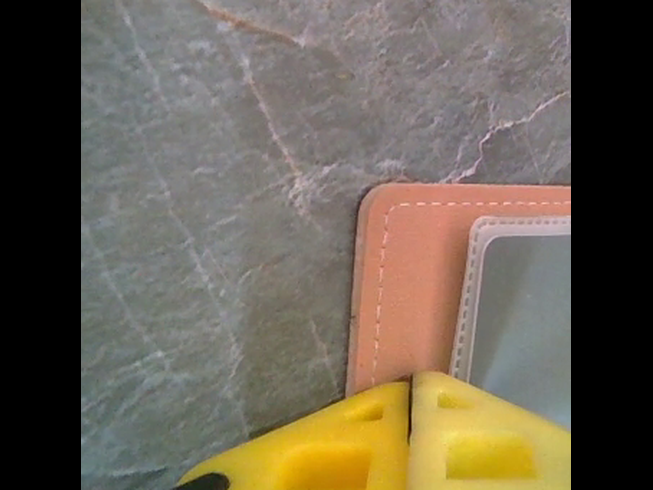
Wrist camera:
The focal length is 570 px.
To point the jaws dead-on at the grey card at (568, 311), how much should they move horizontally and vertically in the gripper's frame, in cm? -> The horizontal and vertical correction to target the grey card at (568, 311) is 3.1cm to the right and 0.1cm up.
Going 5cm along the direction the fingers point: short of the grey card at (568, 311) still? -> No
